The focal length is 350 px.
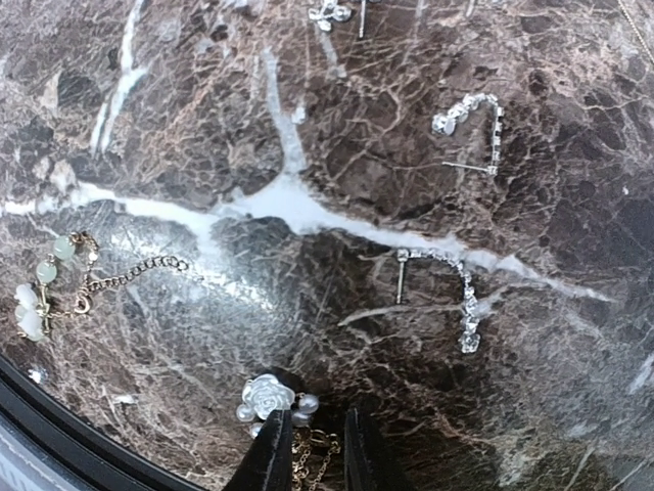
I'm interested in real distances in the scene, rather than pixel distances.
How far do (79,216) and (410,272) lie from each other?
10.7 centimetres

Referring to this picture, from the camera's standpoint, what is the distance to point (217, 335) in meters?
0.10

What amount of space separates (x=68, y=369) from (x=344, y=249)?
11.9 cm

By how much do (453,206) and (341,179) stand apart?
0.096 ft

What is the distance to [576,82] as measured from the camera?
74 mm

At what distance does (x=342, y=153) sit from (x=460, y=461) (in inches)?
4.01

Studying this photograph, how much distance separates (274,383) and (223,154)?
6.5cm

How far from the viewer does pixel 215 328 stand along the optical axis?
0.10m

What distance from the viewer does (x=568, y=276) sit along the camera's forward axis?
0.08 metres

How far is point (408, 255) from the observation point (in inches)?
3.38

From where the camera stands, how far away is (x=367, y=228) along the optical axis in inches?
3.47

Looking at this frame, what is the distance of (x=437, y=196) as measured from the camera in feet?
0.28

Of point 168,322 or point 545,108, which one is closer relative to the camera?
point 545,108

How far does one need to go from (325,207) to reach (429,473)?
9.1 centimetres

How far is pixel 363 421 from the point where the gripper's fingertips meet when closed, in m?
0.02

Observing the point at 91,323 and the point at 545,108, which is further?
the point at 91,323

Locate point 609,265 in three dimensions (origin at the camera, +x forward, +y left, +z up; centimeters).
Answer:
(7.9, -8.7, -0.6)

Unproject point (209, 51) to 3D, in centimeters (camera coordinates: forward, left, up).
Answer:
(8.7, 3.1, 5.6)

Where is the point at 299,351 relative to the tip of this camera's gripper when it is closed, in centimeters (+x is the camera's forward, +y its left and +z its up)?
(0.1, 0.5, 2.3)

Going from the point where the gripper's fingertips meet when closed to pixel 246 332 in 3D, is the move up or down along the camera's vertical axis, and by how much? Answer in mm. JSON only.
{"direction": "up", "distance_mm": 27}

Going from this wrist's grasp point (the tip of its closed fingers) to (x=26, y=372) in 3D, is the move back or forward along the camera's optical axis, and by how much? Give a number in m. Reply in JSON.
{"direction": "forward", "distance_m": 0.023}

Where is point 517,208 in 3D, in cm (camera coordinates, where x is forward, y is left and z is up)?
(8.2, -5.3, 1.0)

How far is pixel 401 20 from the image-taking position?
0.08 m

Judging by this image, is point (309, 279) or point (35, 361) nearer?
point (309, 279)

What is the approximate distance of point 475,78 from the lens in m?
0.08
